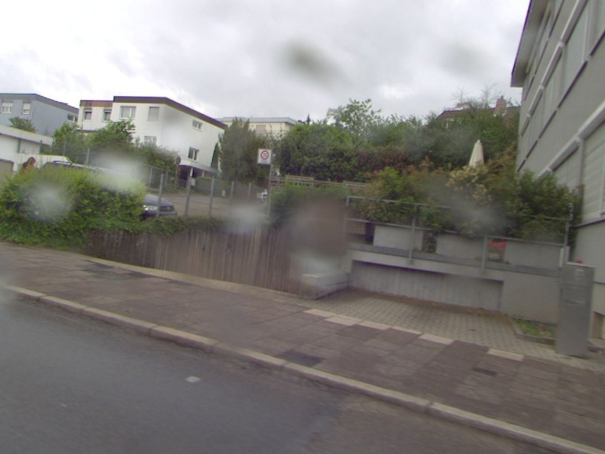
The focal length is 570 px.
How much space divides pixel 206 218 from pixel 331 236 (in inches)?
299

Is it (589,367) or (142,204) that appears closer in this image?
(589,367)

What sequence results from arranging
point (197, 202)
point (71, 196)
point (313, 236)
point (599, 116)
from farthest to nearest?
point (313, 236) → point (197, 202) → point (71, 196) → point (599, 116)

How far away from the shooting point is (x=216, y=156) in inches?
2199

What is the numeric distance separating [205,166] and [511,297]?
42.1 meters

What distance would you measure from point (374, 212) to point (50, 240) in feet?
22.9

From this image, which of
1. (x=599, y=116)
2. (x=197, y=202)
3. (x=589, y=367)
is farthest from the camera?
(x=197, y=202)

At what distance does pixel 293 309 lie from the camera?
8101 mm

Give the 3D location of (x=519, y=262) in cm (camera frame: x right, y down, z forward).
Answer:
(412, 63, 1109)

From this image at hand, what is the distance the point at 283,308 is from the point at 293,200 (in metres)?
13.9

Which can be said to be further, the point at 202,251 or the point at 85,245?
the point at 202,251

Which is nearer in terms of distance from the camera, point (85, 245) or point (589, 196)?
point (589, 196)

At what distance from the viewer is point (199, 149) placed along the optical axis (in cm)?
5745

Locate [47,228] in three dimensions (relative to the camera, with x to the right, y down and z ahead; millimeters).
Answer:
(-5450, 22, 11775)

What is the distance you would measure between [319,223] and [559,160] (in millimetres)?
10493

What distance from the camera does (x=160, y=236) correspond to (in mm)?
13770

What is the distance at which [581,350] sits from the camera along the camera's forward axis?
7.63 m

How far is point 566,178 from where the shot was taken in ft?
43.8

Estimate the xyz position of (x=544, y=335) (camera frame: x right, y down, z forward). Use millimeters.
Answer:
(3742, 1614, 9104)

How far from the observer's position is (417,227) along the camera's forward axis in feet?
38.0

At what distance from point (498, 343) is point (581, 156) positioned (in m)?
5.24

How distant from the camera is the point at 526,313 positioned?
11.0 m

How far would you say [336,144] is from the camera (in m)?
34.4
